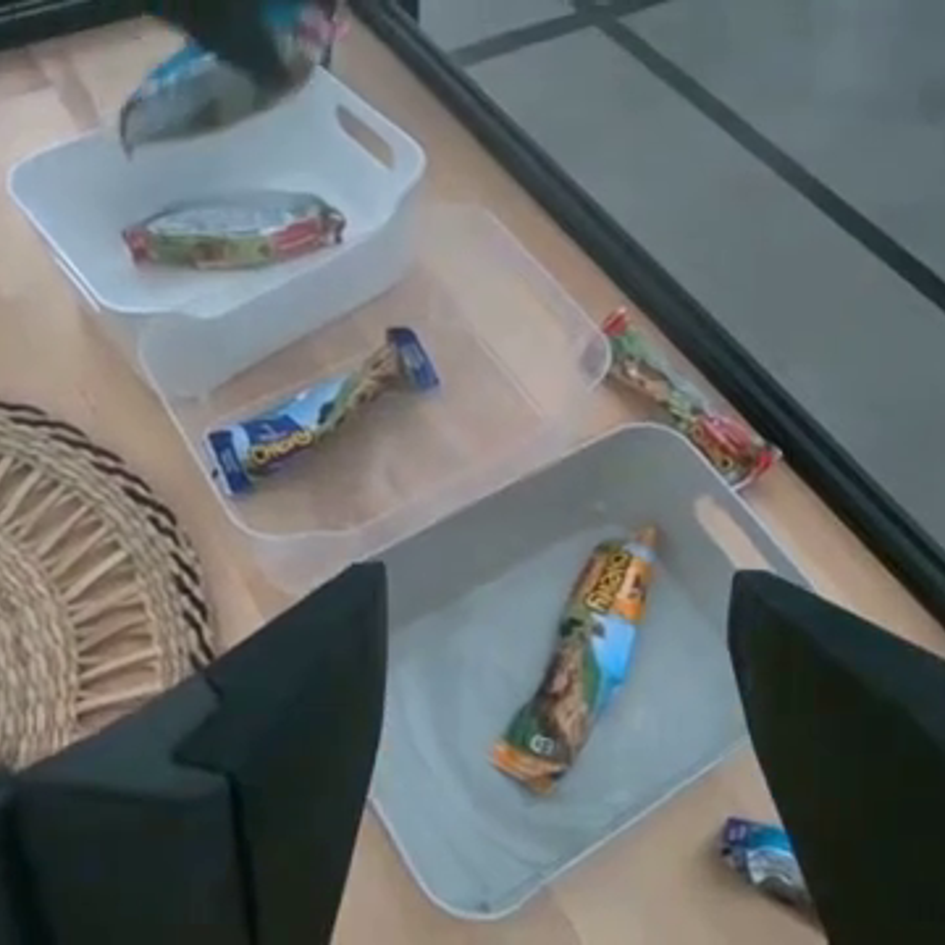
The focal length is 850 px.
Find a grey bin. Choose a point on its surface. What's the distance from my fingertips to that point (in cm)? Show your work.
Where the fingertips would meet: at (560, 611), depth ≈ 10.9 cm
Grey bin: at (486, 838), depth ≈ 35.7 cm
Ahead = object depth - fingertip depth = 35.7 - 10.9 = 24.8 cm
Right of the fingertips ≈ -0.7 cm
Down from the fingertips ≈ 13.8 cm
Total distance = √(ahead² + right² + down²) = √(24.8² + (-0.7)² + 13.8²) = 28.4 cm
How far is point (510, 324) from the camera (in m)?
0.52
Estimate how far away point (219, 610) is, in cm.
40.8
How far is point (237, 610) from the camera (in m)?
0.41
